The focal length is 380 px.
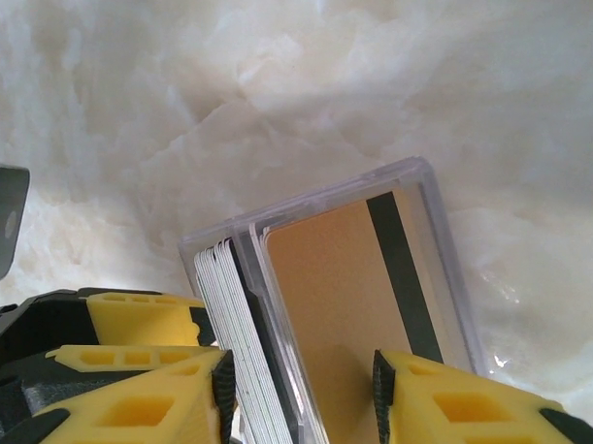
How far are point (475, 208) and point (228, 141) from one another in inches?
4.40

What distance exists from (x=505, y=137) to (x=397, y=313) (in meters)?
0.07

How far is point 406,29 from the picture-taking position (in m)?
0.14

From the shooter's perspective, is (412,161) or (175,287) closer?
(412,161)

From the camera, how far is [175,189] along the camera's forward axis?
0.671ft

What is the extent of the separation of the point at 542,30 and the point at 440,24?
0.102ft

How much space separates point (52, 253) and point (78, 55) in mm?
140

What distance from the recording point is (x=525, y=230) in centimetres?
12.8

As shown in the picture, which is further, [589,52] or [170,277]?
[170,277]

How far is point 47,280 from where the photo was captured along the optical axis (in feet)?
0.94

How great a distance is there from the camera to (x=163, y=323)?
0.18 metres

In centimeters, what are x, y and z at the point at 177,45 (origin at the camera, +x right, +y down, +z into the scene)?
(-5.8, -8.6, 18.7)

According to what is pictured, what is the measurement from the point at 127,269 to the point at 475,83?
0.21 metres

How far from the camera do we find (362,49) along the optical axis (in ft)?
0.47

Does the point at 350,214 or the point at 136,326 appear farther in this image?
the point at 136,326

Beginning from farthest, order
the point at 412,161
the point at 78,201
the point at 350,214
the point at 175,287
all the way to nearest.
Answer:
the point at 78,201 → the point at 175,287 → the point at 412,161 → the point at 350,214

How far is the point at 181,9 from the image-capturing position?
182 mm

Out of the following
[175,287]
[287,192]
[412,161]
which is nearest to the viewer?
[412,161]

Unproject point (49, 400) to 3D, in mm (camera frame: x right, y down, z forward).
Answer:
(-66, 48, 102)

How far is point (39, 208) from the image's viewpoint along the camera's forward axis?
0.900ft

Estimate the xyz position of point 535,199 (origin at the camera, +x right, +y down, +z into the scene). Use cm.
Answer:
(7.9, -0.8, 12.5)

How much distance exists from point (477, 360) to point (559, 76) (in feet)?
0.33

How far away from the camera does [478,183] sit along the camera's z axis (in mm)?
132
